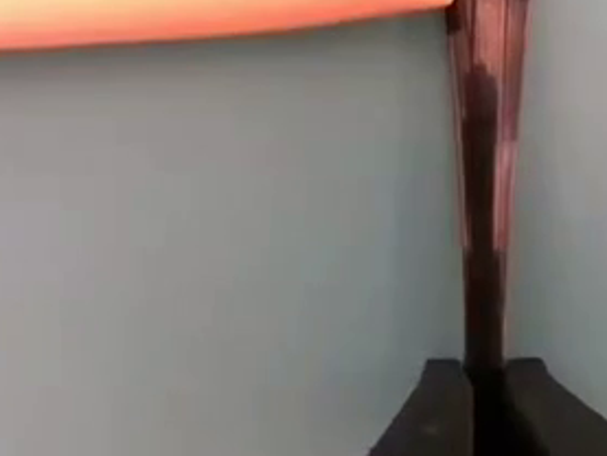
Point 537,419 and the thin dark fork handle at 489,137 are 38 millimeters apart.
From the viewpoint of this photo, the thin dark fork handle at 489,137 is 94 millimeters away.
Point 391,7 is at a depth of 88 millimeters.
Point 562,36 lies at roughly 95 millimeters from the camera.
